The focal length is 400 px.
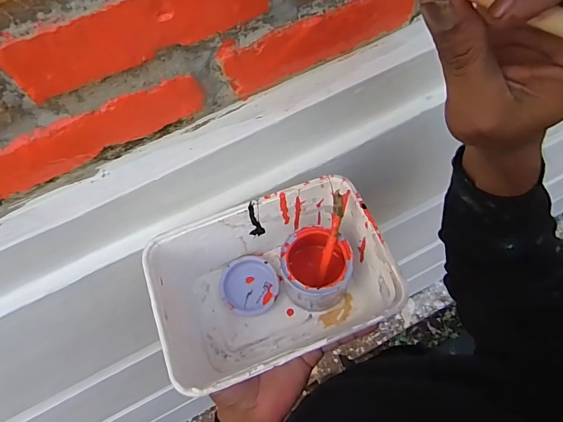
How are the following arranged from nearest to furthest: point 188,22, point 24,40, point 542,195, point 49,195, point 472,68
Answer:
point 472,68 → point 24,40 → point 188,22 → point 49,195 → point 542,195

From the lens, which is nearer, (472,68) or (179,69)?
(472,68)

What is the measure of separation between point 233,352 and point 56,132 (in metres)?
0.215

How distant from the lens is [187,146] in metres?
0.309

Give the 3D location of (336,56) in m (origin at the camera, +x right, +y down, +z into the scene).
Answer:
(0.045, -0.126, 0.323)

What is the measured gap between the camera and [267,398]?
0.345 meters

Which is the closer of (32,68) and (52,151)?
(32,68)

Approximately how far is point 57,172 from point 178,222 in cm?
10.5

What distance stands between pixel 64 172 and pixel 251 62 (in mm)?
158

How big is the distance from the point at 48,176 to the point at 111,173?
0.041m

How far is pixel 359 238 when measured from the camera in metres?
0.326

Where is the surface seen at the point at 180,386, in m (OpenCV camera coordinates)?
(-0.065, 0.114, 0.256)

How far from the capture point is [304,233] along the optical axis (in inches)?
12.57

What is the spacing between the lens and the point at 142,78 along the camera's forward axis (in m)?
0.261

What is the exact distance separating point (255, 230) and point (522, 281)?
226 mm

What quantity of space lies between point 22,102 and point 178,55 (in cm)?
9.8

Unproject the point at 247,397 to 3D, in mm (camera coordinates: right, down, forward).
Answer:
(-30, 162, 344)

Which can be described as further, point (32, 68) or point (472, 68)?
point (32, 68)

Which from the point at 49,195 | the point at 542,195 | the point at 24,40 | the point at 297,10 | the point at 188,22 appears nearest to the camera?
the point at 24,40

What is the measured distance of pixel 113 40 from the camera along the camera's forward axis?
229 millimetres

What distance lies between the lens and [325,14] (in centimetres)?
28.1

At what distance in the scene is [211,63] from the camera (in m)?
0.275

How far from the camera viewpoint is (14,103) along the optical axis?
236 mm
